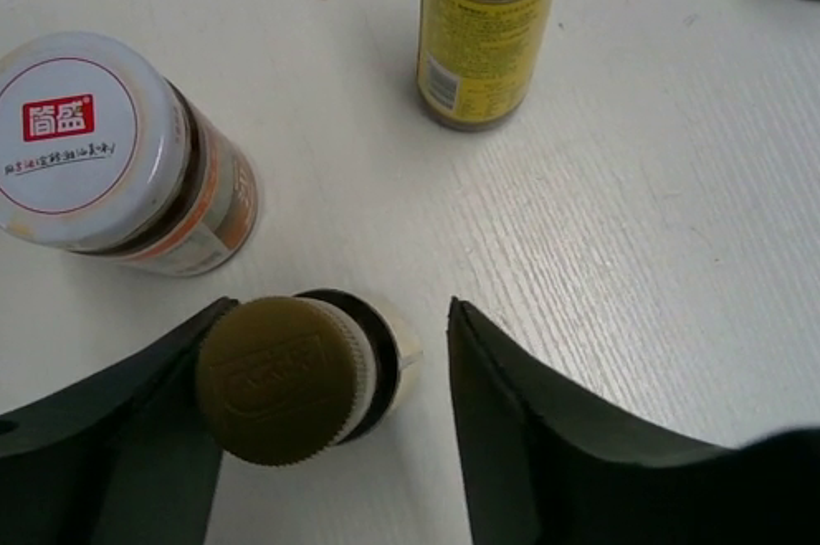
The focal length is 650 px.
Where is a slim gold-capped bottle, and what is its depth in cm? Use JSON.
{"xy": [285, 380], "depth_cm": 10.6}
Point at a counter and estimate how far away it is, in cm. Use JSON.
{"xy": [668, 218], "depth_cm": 25.2}
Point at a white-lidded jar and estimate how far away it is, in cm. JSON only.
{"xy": [106, 152], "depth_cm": 17.5}
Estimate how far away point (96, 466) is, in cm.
7.3
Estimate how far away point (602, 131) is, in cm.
25.9
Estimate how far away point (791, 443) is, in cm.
3.6
